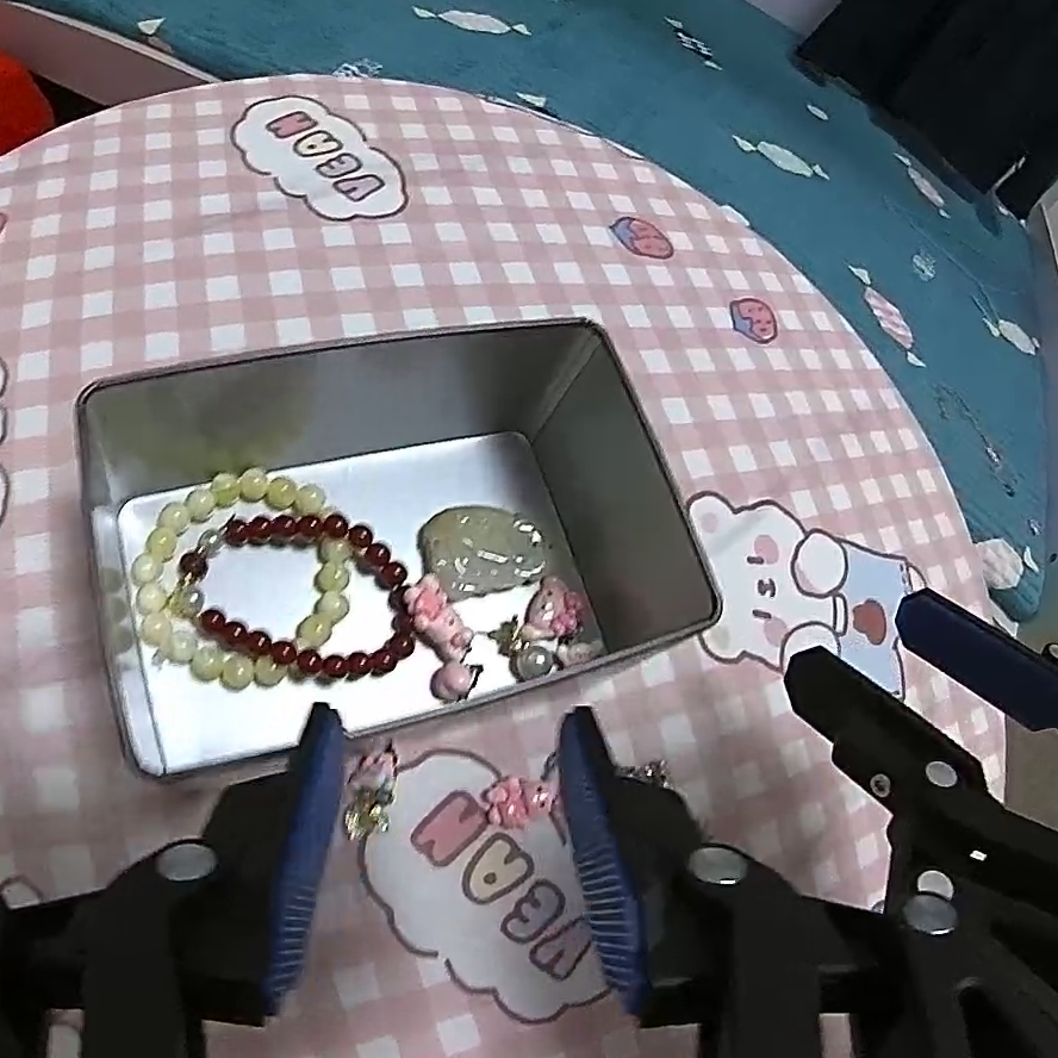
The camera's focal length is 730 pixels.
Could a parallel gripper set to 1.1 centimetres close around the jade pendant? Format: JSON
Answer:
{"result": false}
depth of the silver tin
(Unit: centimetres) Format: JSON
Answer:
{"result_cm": 18.2}
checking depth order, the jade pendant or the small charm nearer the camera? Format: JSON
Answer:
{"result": "small charm"}
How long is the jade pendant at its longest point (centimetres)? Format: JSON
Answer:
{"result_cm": 4.0}
